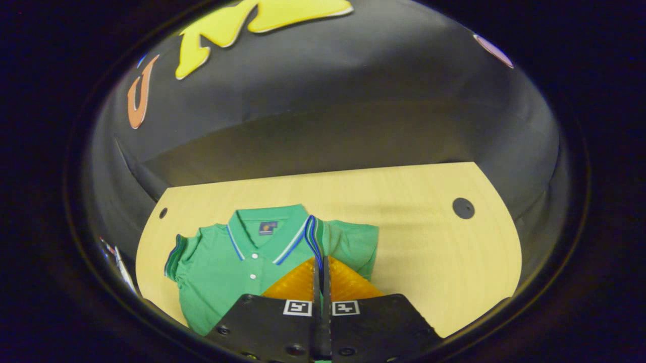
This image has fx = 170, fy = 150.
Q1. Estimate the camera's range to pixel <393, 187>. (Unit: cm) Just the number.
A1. 30.8

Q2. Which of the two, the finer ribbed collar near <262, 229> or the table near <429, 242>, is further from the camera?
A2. finer ribbed collar

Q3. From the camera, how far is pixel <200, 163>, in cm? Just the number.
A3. 33.1

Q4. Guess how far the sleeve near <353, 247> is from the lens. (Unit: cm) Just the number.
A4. 22.3

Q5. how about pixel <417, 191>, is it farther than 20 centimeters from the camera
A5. yes

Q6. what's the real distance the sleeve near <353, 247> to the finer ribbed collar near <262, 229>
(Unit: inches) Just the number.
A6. 6.6

